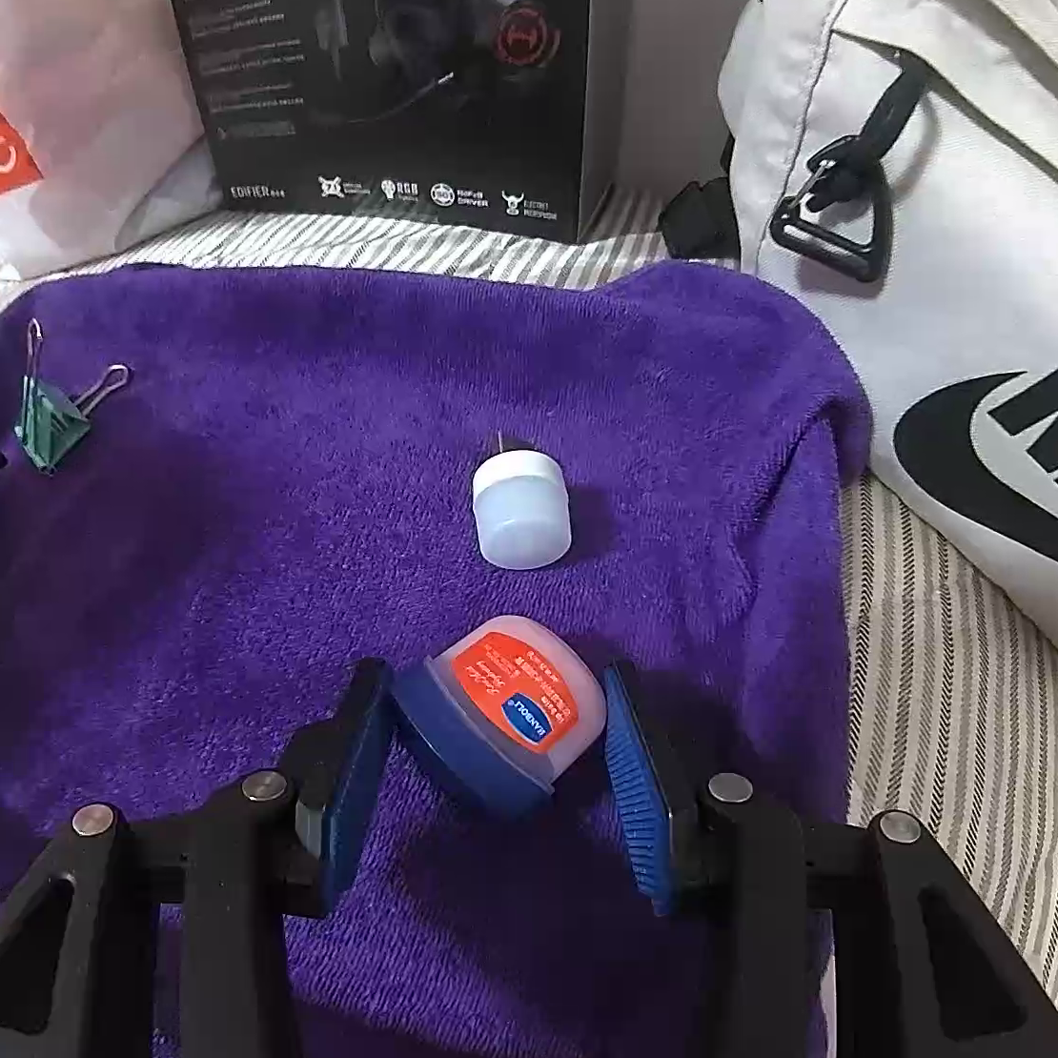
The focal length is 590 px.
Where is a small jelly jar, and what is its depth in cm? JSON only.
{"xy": [510, 724], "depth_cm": 10.2}
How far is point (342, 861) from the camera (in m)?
0.07
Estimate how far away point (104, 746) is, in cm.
12.2
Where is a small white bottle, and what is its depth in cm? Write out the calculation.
Position in the image: (520, 511)
Edge pixels: (516, 449), (525, 570)
Size in the image = sqrt((525 - 516)^2 + (570 - 449)^2) = 121 px
Physical size ≈ 2.9 cm
Depth = focal length * physical size / size in the image = 590 * 2.9 / 121 = 14.1 cm
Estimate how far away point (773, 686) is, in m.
0.11
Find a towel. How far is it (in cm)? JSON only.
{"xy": [296, 545], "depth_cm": 15.5}
